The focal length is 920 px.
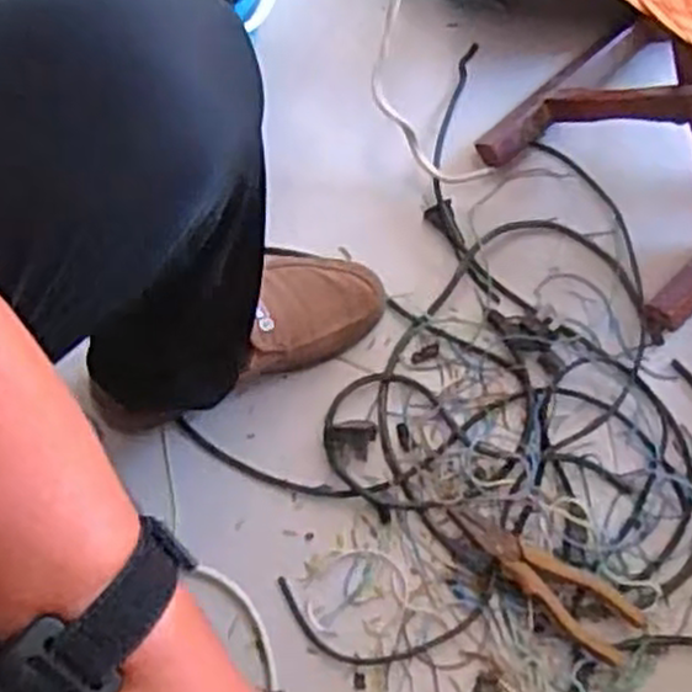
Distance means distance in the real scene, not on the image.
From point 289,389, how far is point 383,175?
9.42 inches

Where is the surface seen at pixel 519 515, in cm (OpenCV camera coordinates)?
(14.2, 13.5, 77.6)

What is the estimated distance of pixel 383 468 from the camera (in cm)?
78.9

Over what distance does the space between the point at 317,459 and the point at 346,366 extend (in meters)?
0.085

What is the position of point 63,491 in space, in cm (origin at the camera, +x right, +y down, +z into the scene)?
(-8.9, 4.4, 29.6)

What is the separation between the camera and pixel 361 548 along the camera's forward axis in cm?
77.6

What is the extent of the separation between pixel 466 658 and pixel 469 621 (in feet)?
0.088

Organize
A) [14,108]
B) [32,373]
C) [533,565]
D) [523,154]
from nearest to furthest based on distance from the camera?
[32,373] → [14,108] → [533,565] → [523,154]

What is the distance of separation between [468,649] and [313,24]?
0.609 meters

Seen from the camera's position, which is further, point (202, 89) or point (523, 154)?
point (523, 154)

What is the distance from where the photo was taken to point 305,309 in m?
0.787

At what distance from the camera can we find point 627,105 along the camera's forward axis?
76.6 cm

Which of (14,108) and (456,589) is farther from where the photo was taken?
(456,589)

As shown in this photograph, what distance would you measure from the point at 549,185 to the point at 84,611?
2.246 ft

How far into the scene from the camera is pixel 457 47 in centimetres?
90.4

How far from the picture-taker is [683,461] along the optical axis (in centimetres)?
79.3

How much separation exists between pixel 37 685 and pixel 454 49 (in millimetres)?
757

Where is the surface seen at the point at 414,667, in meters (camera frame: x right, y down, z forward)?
(0.053, 0.246, 0.750)

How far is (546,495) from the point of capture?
777 millimetres

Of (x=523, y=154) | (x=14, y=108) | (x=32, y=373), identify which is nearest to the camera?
(x=32, y=373)

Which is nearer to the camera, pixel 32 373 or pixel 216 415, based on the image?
pixel 32 373

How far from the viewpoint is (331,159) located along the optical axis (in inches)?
35.57

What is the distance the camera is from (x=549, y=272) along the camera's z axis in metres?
0.836
